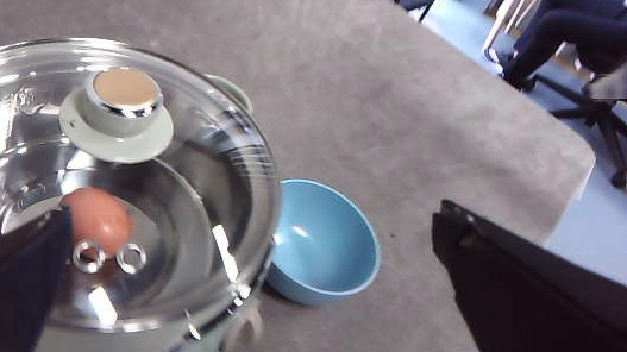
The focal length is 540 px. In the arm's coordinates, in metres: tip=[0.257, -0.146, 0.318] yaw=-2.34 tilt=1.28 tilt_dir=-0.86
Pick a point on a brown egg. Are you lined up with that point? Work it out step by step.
Brown egg: at (101, 220)
Spot straight below the gripper: below the image
Offset right in the image ≈ -0.048 m
Offset up in the image ≈ 0.158 m
Image right, in the arm's axes = (cos(yaw), sin(yaw)) = (cos(-2.34), sin(-2.34)) = (-0.696, -0.718)
Image up, in the arm's axes = (-sin(yaw), cos(yaw)) = (0.718, -0.696)
Move = offset right × image right + offset up × image up = -0.048 × (-0.696, -0.718) + 0.158 × (0.718, -0.696) = (0.147, -0.076) m
New position = tip + move = (0.257, -0.146) + (0.147, -0.076) = (0.404, -0.222) m
Length of the move = √(0.147² + (-0.076)²) = 0.165 m
Lined up (within 0.02 m)? 0.165 ≥ 0.02, so no
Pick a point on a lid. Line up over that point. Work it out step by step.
Lid: at (36, 121)
Spot straight below the gripper: below the image
Offset right in the image ≈ -0.114 m
Offset up in the image ≈ 0.227 m
Image right, in the arm's axes = (cos(yaw), sin(yaw)) = (cos(-2.34), sin(-2.34)) = (-0.696, -0.718)
Image up, in the arm's axes = (-sin(yaw), cos(yaw)) = (0.718, -0.696)
Move = offset right × image right + offset up × image up = -0.114 × (-0.696, -0.718) + 0.227 × (0.718, -0.696) = (0.242, -0.076) m
New position = tip + move = (0.257, -0.146) + (0.242, -0.076) = (0.499, -0.222) m
Length of the move = √(0.242² + (-0.076)²) = 0.254 m
Lined up already (within 0.02 m)? 0.254 ≥ 0.02, so no
